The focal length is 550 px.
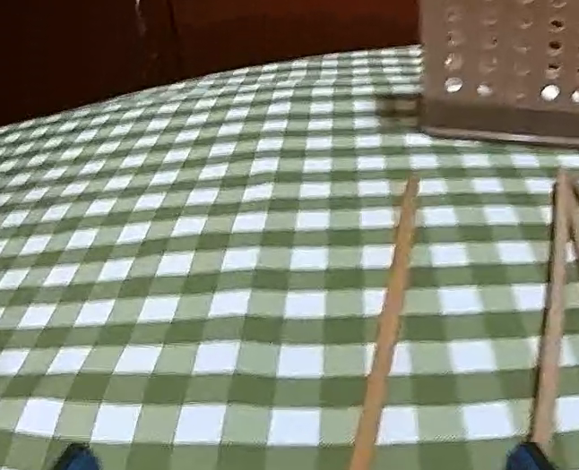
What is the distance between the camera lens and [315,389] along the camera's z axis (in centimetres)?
17.1

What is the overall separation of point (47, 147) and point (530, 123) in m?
0.336

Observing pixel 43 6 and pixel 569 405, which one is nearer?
pixel 569 405

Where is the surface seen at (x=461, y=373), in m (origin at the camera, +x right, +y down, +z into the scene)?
(0.056, 0.044, 0.170)

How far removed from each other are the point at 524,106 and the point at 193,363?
0.234 metres

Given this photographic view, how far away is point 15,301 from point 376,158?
0.201 metres

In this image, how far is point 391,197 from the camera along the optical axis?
0.266 metres

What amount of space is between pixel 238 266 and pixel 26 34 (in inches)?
26.10

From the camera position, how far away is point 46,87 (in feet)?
2.434

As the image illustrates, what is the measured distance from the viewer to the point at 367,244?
0.771 ft

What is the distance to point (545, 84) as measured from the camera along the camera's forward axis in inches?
11.18

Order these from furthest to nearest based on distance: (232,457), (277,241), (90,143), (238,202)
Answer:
(90,143)
(238,202)
(277,241)
(232,457)

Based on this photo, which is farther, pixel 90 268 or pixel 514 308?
pixel 90 268

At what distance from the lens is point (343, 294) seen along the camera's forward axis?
0.688ft

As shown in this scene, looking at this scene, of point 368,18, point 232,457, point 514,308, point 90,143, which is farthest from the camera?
point 368,18

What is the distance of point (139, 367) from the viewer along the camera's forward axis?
18.7 centimetres

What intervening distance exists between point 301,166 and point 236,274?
0.097 metres

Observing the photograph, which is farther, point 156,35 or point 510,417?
point 156,35

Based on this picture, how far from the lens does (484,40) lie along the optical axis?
0.924 feet

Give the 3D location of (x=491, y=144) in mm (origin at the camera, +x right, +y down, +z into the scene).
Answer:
(117, -55, 307)

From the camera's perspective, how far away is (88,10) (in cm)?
67.2

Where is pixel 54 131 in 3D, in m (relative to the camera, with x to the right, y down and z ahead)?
(-0.191, -0.089, 0.418)

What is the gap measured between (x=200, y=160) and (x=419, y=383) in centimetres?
20.5
